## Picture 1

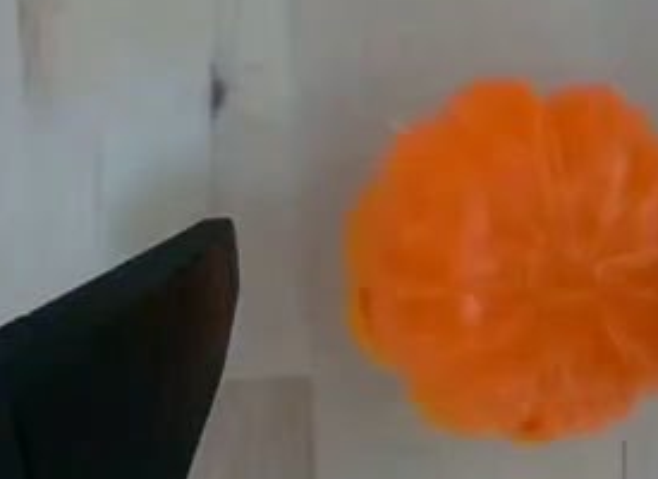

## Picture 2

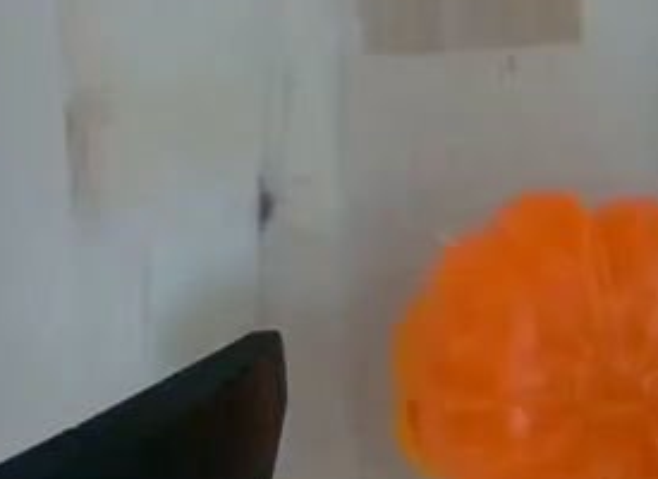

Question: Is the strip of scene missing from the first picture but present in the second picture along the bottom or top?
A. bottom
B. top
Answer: B

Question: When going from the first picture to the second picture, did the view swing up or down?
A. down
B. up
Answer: B

